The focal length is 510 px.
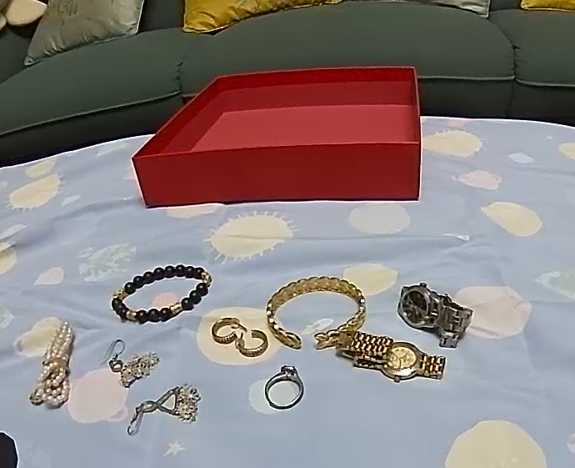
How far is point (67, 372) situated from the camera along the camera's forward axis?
29.6cm

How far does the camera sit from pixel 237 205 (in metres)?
0.433

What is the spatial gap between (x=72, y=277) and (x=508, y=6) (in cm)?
136.5

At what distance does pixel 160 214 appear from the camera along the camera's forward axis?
436 millimetres

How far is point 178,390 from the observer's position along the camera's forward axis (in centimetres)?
27.0

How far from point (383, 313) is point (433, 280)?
0.044 m

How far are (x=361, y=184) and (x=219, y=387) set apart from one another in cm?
20.7

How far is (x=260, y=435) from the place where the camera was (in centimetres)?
23.7

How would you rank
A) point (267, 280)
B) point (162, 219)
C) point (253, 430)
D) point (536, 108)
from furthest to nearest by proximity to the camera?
point (536, 108) → point (162, 219) → point (267, 280) → point (253, 430)

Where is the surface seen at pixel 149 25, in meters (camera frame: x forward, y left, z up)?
(1.503, 0.445, 0.674)

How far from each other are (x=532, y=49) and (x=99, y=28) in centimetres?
116.6

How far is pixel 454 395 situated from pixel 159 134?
36.2cm

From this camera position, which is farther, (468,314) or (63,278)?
(63,278)

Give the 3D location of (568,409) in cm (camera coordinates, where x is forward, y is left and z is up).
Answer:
(21.8, -14.1, -8.4)

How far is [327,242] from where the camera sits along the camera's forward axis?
0.361 meters

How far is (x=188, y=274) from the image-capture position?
14.10 inches

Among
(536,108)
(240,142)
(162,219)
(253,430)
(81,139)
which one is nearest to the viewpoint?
(253,430)

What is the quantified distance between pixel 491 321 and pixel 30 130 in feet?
4.050

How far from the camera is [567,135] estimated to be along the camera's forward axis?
1.623 feet

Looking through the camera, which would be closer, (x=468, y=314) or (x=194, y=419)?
(x=194, y=419)

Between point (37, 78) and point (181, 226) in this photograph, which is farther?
point (37, 78)

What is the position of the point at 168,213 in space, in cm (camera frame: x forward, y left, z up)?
(43.6, 10.2, 2.0)

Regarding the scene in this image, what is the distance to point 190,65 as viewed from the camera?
110.7 cm
